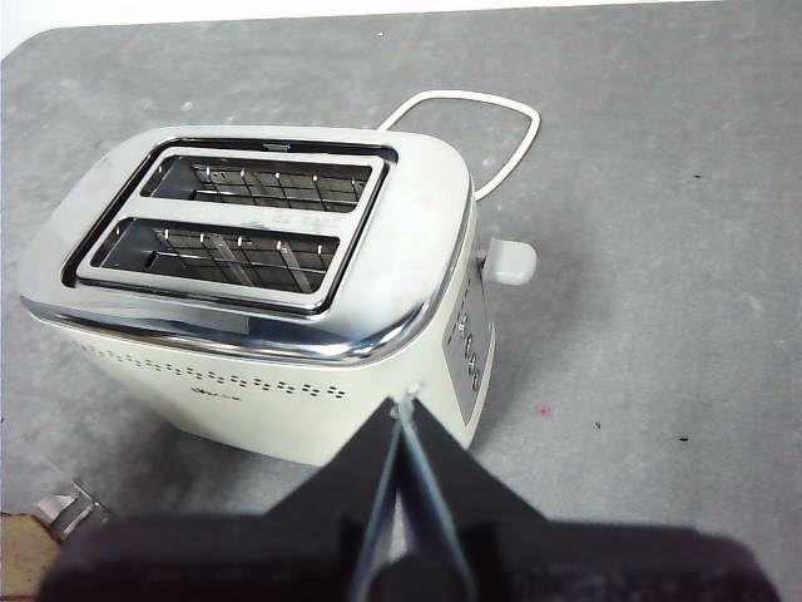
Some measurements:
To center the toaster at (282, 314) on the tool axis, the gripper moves 6.0 cm left and 3.0 cm down.
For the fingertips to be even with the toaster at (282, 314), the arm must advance 13.0 cm.
